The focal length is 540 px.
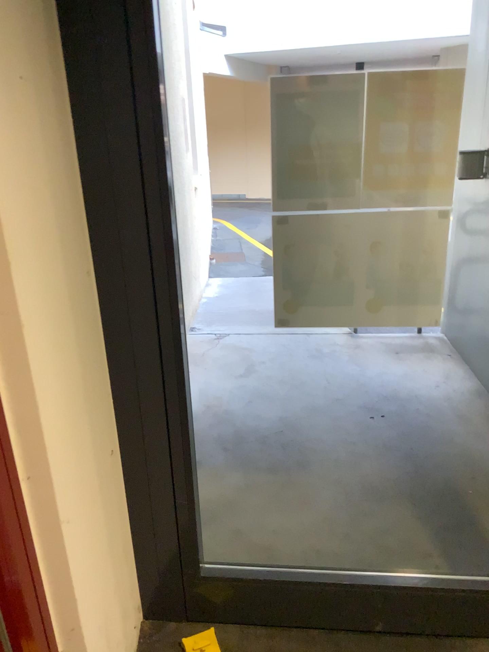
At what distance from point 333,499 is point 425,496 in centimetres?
38

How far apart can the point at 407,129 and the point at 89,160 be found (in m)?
0.74

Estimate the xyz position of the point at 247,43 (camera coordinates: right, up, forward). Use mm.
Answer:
(21, 1595, 3129)

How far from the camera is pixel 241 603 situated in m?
1.69

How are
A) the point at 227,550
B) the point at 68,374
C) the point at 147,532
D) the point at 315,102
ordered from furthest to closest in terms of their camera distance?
the point at 227,550, the point at 147,532, the point at 315,102, the point at 68,374

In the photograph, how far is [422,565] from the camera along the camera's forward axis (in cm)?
196

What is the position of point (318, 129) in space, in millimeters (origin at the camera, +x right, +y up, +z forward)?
(174, 439, 1255)

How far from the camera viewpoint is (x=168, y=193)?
1.29 metres

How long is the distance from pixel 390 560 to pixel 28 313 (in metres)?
1.66

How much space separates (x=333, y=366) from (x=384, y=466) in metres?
1.02

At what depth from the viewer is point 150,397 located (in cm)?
146

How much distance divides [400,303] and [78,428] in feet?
2.74

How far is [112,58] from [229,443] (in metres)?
1.96

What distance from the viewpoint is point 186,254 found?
3.49 m

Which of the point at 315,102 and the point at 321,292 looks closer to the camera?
the point at 315,102

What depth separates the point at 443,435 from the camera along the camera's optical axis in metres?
2.70

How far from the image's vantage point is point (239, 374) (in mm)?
3389

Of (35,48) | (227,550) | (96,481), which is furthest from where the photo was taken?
(227,550)

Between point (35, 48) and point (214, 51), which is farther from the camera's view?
point (214, 51)

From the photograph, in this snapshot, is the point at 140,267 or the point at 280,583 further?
the point at 280,583

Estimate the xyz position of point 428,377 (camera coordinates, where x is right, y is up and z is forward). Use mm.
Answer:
(1120, -353, 3283)

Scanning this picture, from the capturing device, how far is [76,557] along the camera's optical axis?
1120 millimetres

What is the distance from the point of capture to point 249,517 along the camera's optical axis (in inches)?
86.5
